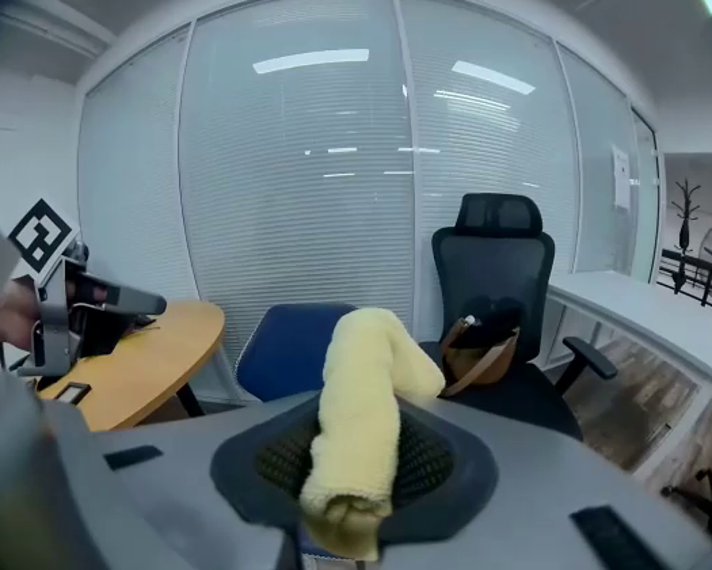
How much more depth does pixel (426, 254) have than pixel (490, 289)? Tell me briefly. By about 148 mm.
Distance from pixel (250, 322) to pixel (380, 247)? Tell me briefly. roughly 720 mm
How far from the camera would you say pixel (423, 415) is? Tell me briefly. Depth: 72 mm.
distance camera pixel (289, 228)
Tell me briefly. 818 mm, roughly.
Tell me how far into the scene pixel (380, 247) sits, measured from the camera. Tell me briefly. Roughly 855 mm.
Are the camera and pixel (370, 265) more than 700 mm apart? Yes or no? Yes
